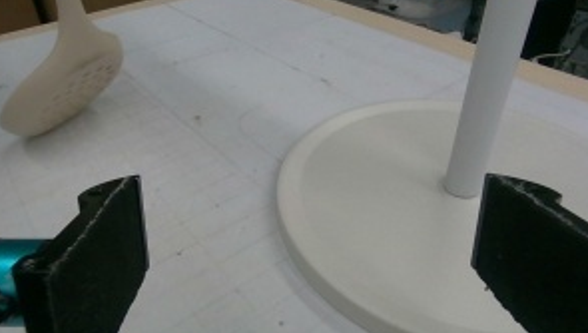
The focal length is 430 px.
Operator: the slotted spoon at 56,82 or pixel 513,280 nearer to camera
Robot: Pixel 513,280 sits closer.
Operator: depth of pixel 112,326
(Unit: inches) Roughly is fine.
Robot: Maybe 3 in.
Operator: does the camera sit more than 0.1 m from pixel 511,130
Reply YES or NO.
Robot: YES.
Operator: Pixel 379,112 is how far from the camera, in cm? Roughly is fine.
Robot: Roughly 32 cm.
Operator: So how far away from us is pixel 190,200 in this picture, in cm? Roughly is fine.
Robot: 26 cm.
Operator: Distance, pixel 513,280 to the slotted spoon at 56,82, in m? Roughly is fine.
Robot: My estimate is 0.29 m.
